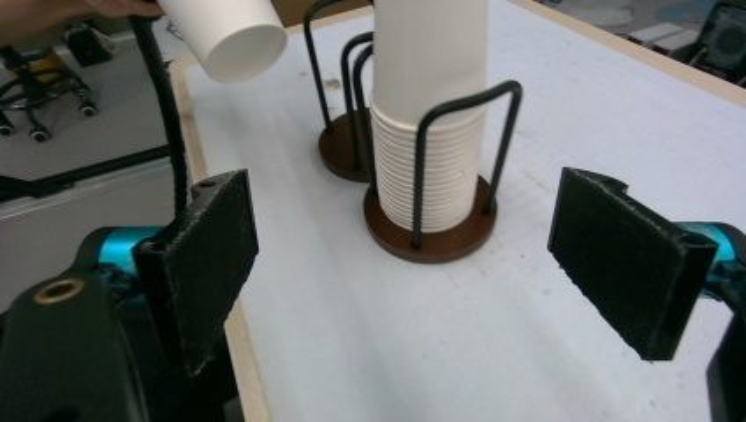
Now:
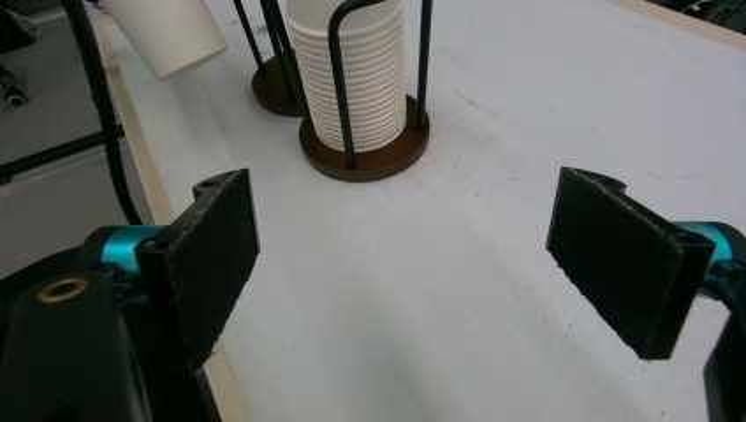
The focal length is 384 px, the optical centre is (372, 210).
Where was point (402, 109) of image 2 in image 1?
[472, 194]
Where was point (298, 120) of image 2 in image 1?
[361, 187]
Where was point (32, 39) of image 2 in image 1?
[109, 56]
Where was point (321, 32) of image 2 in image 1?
[407, 126]
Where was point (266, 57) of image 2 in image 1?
[335, 113]
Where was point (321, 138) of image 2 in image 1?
[387, 213]
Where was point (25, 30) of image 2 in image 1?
[104, 48]
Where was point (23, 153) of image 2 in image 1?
[89, 161]
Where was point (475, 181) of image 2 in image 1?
[544, 277]
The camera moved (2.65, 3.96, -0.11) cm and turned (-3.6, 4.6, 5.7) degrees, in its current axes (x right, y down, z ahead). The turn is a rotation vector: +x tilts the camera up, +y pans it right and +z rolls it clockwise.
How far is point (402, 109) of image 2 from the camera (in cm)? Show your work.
Match in image 1: (472, 194)
Lens distortion: small
With the camera's turn undone = (472, 194) rotated by (3.6, -4.6, -5.7) degrees = (437, 162)
Disparity in y = 162 - 109 = 53 px
Pixels from centre = 162 - 210 = -48 px
Depth = (focal length * move down - pixels from centre * move ahead) / disparity = (384 * 3.96 - (-48) * (-0.11)) / 53 = (1520.64 - 5.28) / 53 = 1515.36 / 53 = 28.6 cm
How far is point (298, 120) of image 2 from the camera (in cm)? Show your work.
Match in image 1: (361, 187)
Lens distortion: small
With the camera's turn undone = (361, 187) rotated by (3.6, -4.6, -5.7) degrees = (326, 165)
Disparity in y = 165 - 120 = 45 px
Pixels from centre = 165 - 210 = -45 px
Depth = (focal length * move down - pixels from centre * move ahead) / disparity = (384 * 3.96 - (-45) * (-0.11)) / 45 = (1520.64 - 4.95) / 45 = 1515.69 / 45 = 33.7 cm
